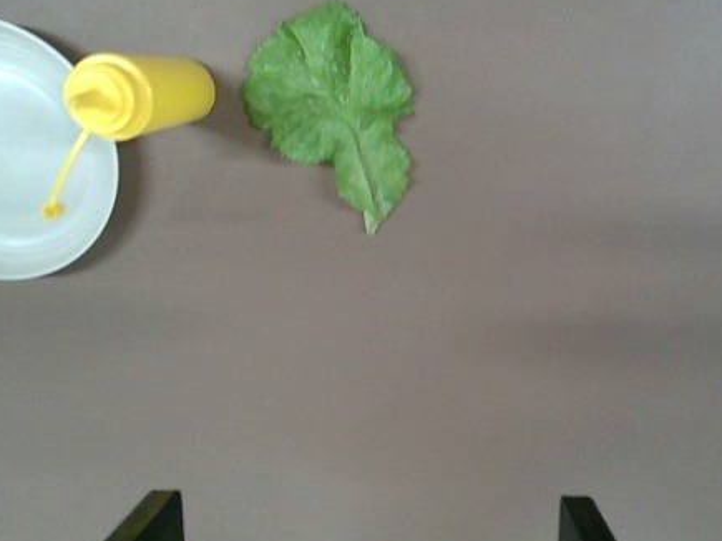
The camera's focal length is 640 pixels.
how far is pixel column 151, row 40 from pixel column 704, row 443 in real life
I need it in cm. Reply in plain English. The distance of pixel column 704, row 443 from pixel column 151, row 40 is about 58.1cm.
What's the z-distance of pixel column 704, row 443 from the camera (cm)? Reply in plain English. From the viewpoint of this photo, pixel column 704, row 443 is 56.1cm away.
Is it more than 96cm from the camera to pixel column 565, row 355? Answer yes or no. No
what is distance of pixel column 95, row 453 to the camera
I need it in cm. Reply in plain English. The distance between the lens and pixel column 95, row 453 is 61.2cm.
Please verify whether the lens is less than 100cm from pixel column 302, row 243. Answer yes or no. Yes
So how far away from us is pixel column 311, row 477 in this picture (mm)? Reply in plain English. Pixel column 311, row 477 lies at roughly 602mm from the camera.
